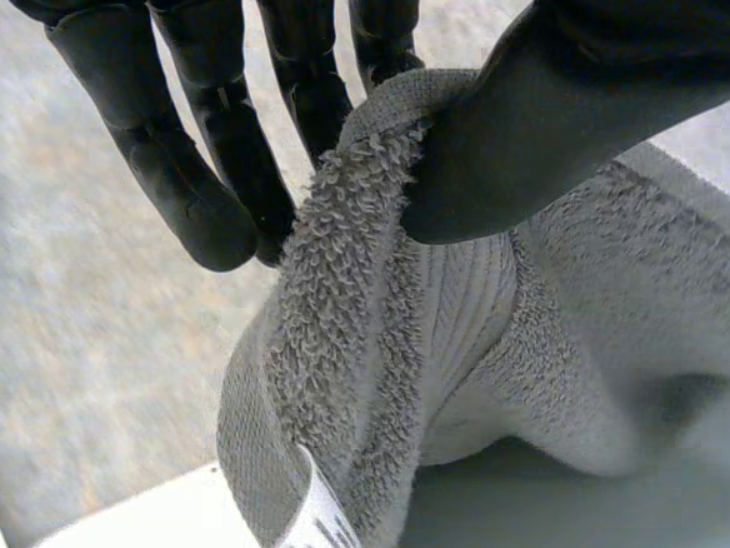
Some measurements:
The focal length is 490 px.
| range to pixel column 61, row 404 | 22.0 inches. |
| pixel column 228, row 513 z distance from camera | 18.6 inches. |
| less depth (pixel column 466, row 41 vs pixel column 78, row 279) | Pixel column 78, row 279. |
| pixel column 45, row 459 z distance from camera | 21.8 inches. |
| straight-line distance pixel column 28, row 145 to pixel column 78, row 279 | 6.3 inches. |
| distance from camera to pixel column 66, row 254 | 22.0 inches. |
| lens-to-pixel column 28, row 145 distance | 21.6 inches. |
